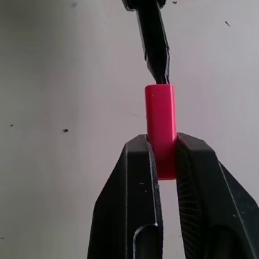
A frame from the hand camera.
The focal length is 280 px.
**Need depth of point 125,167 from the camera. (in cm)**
7.3

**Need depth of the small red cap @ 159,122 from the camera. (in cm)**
9.5

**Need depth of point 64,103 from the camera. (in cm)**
15.1

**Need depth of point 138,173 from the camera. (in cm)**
7.0

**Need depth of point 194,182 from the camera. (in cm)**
6.9

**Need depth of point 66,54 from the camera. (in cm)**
16.2

